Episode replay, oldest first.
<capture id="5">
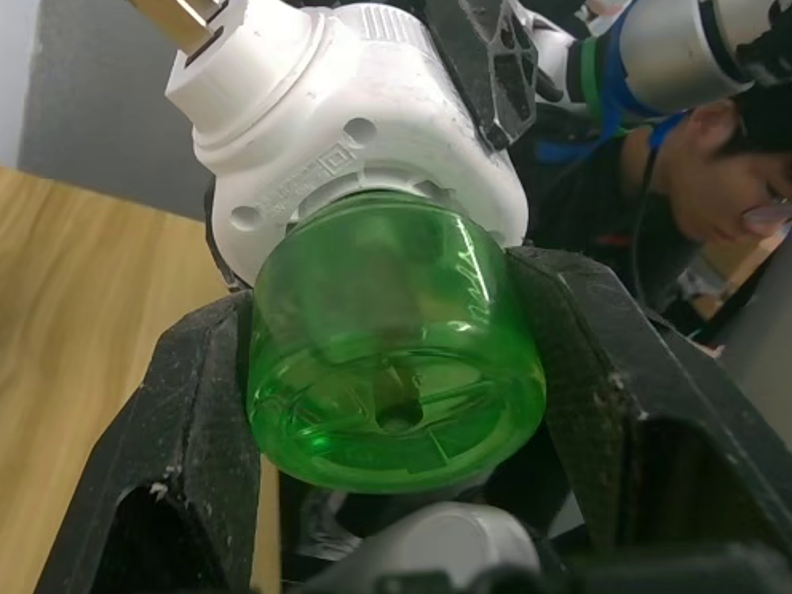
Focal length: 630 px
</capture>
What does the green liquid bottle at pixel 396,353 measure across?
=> Roughly 0.039 m.
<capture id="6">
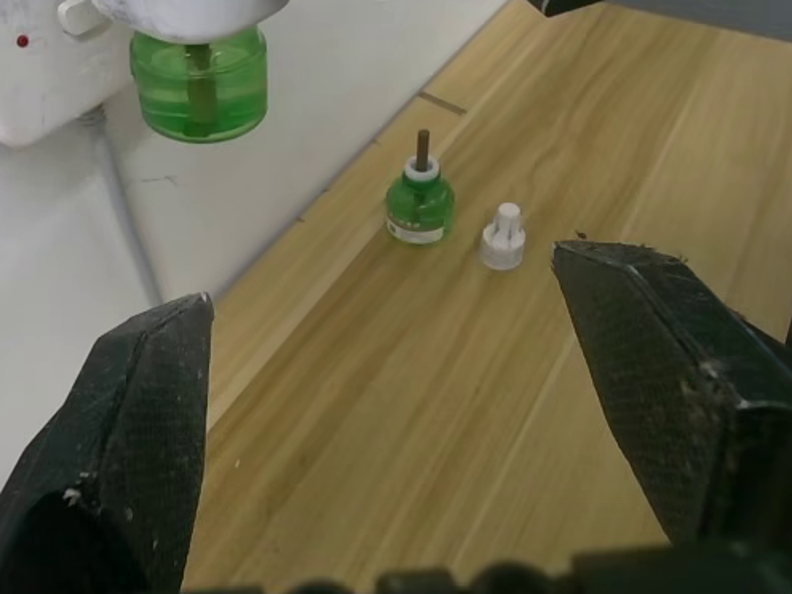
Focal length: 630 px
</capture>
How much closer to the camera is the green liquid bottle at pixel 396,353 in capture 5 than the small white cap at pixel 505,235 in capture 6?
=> 0.327 m.
